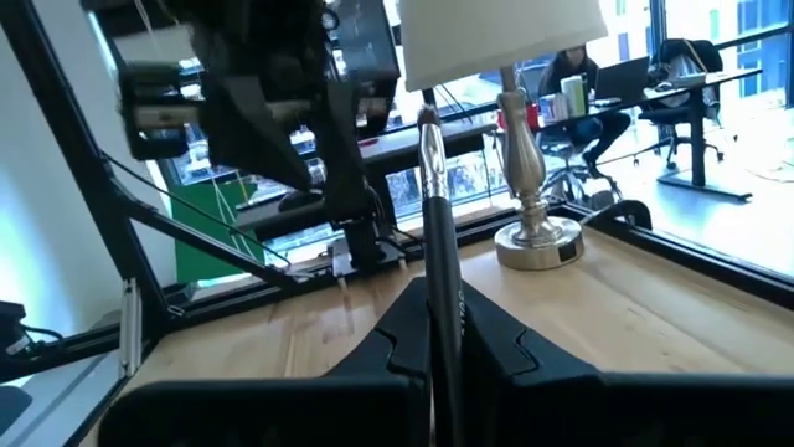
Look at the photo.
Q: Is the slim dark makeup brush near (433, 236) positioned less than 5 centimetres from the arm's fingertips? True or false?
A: true
